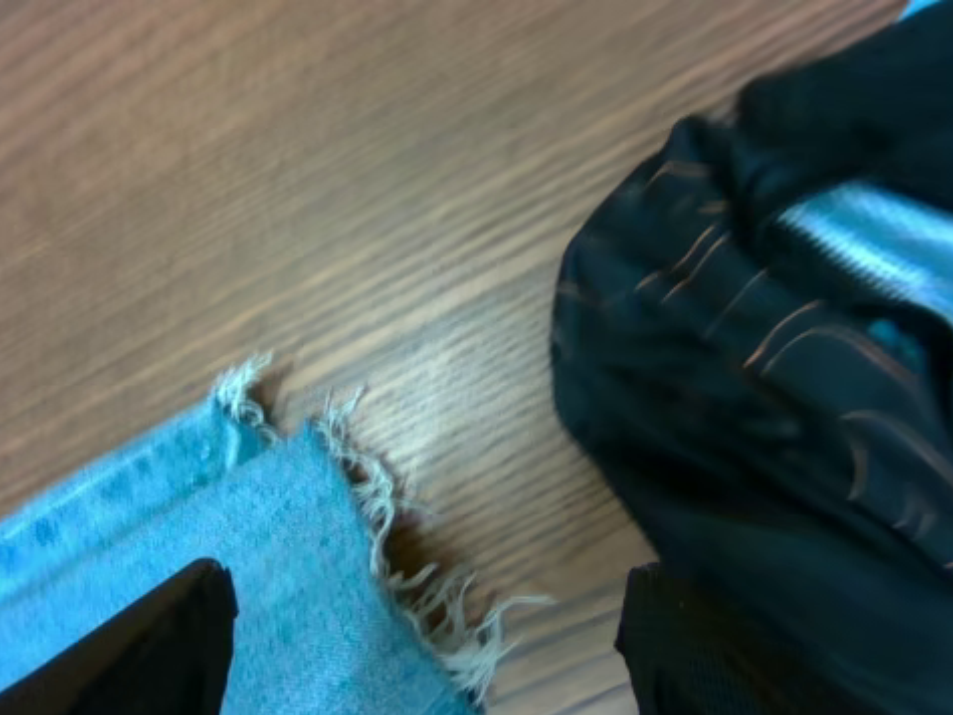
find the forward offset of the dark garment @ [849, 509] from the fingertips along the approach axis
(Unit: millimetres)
58
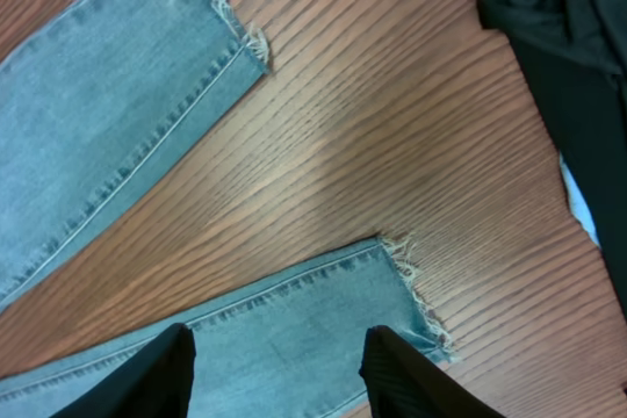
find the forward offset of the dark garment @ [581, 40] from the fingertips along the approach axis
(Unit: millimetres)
181
